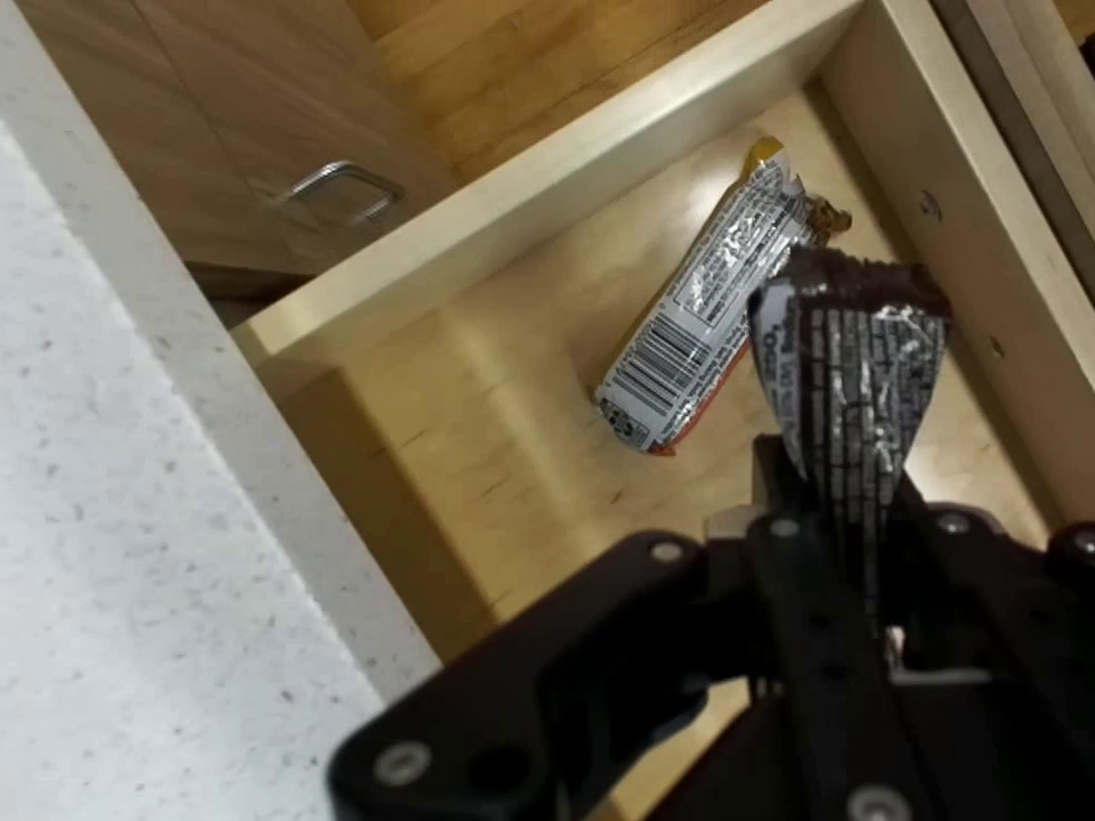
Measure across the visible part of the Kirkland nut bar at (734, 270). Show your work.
Actual size ≈ 11.7 cm
Endpoints: (612, 424), (802, 185)
Size in pixels = √((802 − 612)² + (424 − 185)²) = 305 px
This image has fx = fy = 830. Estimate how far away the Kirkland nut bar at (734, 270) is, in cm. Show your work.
Distance = focal length × actual size / size in pixels = 830 × 11.7 / 305 = 31.8 cm
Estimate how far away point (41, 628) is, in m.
0.19
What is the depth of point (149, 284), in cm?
19.8
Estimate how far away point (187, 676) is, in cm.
19.2
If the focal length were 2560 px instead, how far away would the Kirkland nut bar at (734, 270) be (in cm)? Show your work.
Distance = focal length × actual size / size in pixels = 2560 × 11.7 / 305 = 98.2 cm
